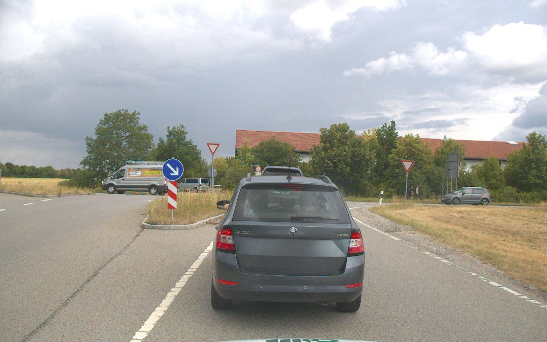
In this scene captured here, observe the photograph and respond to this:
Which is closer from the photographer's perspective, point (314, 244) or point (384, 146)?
point (314, 244)

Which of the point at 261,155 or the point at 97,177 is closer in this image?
the point at 97,177

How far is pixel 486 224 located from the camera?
739 inches

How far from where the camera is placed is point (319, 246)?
176 inches

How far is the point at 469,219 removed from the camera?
2093 centimetres

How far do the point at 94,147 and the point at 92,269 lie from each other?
153 feet

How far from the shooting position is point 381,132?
196 ft

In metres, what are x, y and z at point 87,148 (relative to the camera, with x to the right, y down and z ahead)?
(-20.72, -2.04, 50.04)

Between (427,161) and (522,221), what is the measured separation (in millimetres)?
36443

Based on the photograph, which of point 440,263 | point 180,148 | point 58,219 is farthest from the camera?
point 180,148

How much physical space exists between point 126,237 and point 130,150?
38.9 m

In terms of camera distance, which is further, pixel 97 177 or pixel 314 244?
pixel 97 177

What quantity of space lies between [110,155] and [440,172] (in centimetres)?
3631

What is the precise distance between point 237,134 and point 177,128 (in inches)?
481

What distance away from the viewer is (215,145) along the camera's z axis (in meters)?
28.6

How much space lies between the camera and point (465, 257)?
951 centimetres

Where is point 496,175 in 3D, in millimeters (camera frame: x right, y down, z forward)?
(26193, 893, 55167)

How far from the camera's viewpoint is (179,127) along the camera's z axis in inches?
2676

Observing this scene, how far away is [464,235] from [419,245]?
361cm

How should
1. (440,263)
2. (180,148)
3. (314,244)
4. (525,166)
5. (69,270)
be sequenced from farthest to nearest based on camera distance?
(180,148) → (525,166) → (440,263) → (69,270) → (314,244)

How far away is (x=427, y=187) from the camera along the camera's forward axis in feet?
171

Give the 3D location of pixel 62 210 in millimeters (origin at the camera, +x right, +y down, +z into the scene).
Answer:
(-7958, 1492, 16976)

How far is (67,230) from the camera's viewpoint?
11633mm
